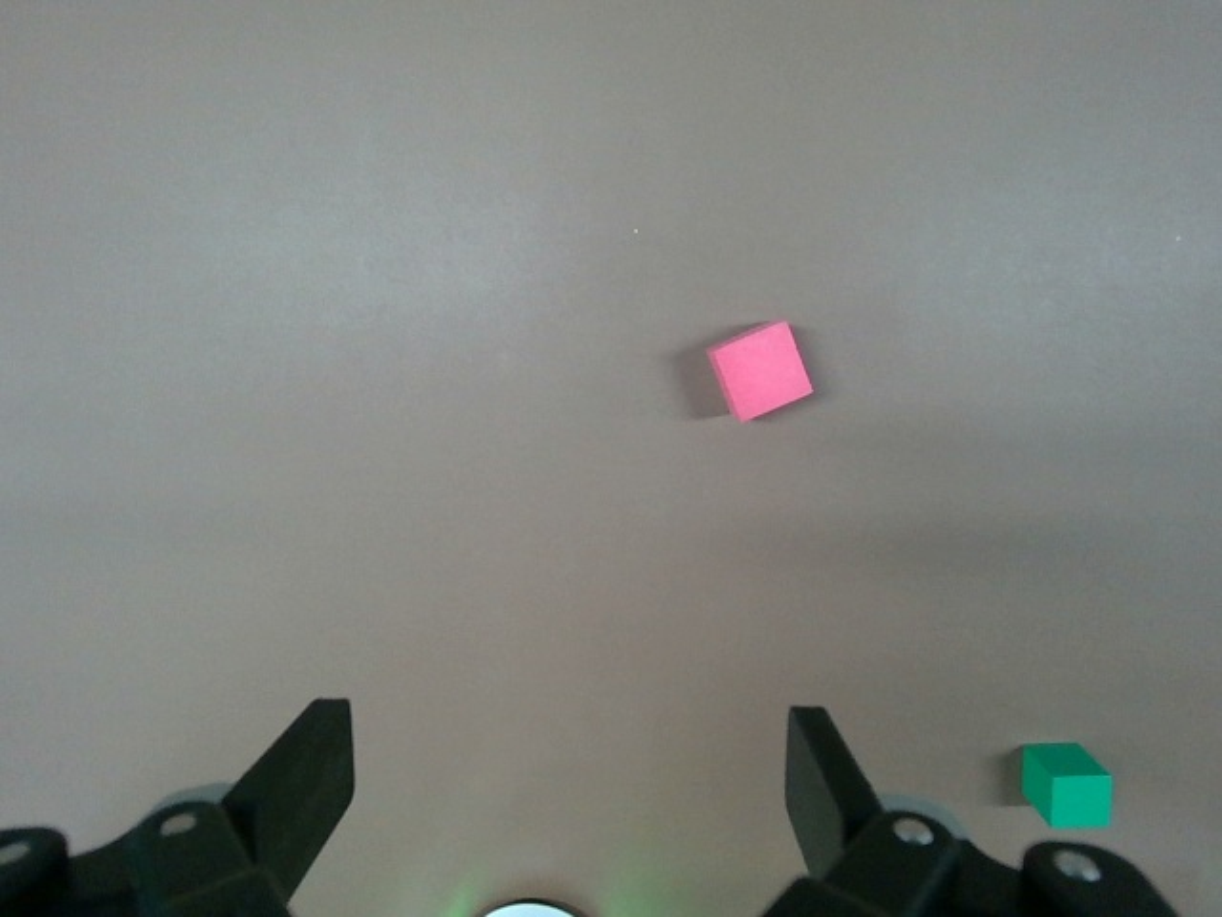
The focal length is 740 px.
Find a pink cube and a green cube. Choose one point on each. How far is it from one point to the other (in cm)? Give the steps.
Pink cube: pixel (757, 363), depth ≈ 56.3 cm
Green cube: pixel (1066, 784), depth ≈ 61.5 cm
Offset across the image ≈ 43.8 cm
Depth offset = 61.5 - 56.3 = 5.2 cm
Straight-line distance = sqrt(offset across the image^2 + depth offset^2) = sqrt(43.8^2 + 5.2^2) = 44.1 cm
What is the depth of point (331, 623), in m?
0.66
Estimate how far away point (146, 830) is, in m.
0.10
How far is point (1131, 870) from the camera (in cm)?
9.7
